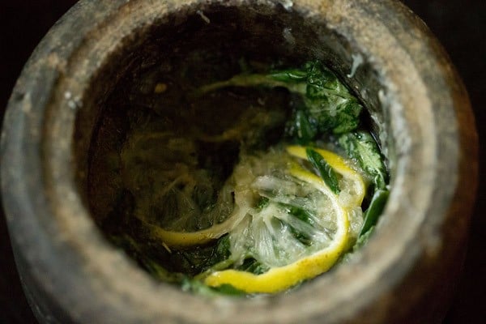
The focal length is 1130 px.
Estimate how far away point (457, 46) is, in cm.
56.1
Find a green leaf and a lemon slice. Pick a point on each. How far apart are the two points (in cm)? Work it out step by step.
Green leaf: pixel (313, 100), depth ≈ 45.1 cm
Lemon slice: pixel (283, 224), depth ≈ 45.0 cm
Offset across the image ≈ 5.1 cm
Depth offset = 45.1 - 45.0 = 0.1 cm
Distance = √(offset across the image² + depth offset²) = √(5.1² + 0.1²) = 5.1 cm
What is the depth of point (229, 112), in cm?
46.9
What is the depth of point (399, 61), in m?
0.400
